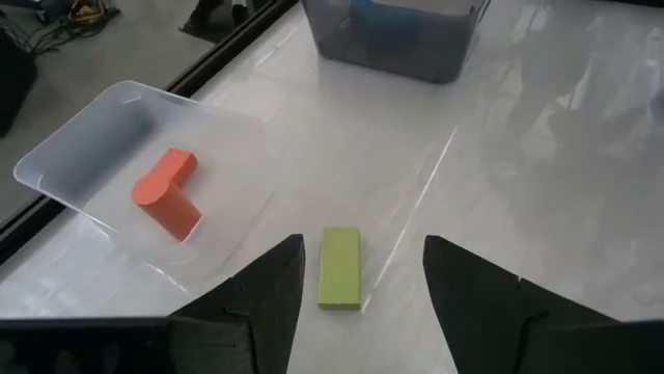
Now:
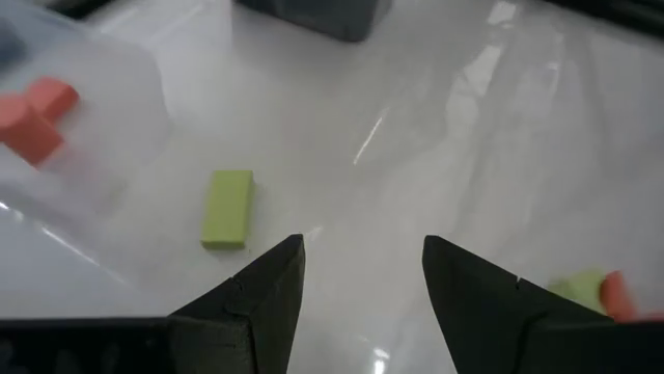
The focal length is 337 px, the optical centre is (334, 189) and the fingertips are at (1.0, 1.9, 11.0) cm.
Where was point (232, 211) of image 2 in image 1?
[345, 271]
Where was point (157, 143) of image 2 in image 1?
[268, 202]
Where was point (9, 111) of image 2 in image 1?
[155, 189]
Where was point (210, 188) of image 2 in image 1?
[322, 248]
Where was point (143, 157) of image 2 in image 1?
[257, 216]
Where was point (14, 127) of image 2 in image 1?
[159, 203]
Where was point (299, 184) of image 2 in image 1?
[405, 238]
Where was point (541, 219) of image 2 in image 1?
out of view
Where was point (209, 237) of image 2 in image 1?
[325, 300]
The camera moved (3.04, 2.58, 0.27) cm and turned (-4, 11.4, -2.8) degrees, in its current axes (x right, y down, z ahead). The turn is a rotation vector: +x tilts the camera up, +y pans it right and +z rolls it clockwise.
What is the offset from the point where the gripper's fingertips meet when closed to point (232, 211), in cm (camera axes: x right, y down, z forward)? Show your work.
Same point in image 1: (345, 271)
Lens distortion: small
With the camera's turn undone = (345, 271) rotated by (4, -11.4, 2.8) degrees = (274, 246)
Disparity in x = 274 - 232 = 42 px
Pixels from centre = 274 - 334 = -60 px
Depth = (focal length · move right - pixels from centre · move ahead) / disparity = (337 · 3.04 - (-60) · 0.27) / 42 = (1024.48 - (-16.2)) / 42 = 1040.68 / 42 = 24.8 cm
Right of the camera = (x - centre x) · depth / focal length = (232 - 334) · 24.8 / 337 = -7.5 cm
Down from the camera = (y - centre y) · depth / focal length = (211 - 189) · 24.8 / 337 = 1.6 cm
Offset = (right, down, depth) - fingertips = (-7.5, 1.6, 24.8) - (1.0, 1.9, 11.0) = (-8.5, -0.3, 13.8) cm
Between the fingers? no
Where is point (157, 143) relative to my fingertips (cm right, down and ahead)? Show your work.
Same point in image 1: (268, 202)
Lens distortion: small
With the camera's turn undone = (268, 202) rotated by (4, -11.4, 2.8) degrees = (195, 173)
Disparity in x = 195 - 157 = 38 px
Pixels from centre = 195 - 334 = -139 px
Depth = (focal length · move right - pixels from centre · move ahead) / disparity = (337 · 3.04 - (-139) · 0.27) / 38 = (1024.48 - (-37.53)) / 38 = 1062.01 / 38 = 27.9 cm
Right of the camera = (x - centre x) · depth / focal length = (157 - 334) · 27.9 / 337 = -14.7 cm
Down from the camera = (y - centre y) · depth / focal length = (143 - 189) · 27.9 / 337 = -3.8 cm
Offset = (right, down, depth) - fingertips = (-14.7, -3.8, 27.9) - (1.0, 1.9, 11.0) = (-15.7, -5.7, 16.9) cm
Between the fingers? no
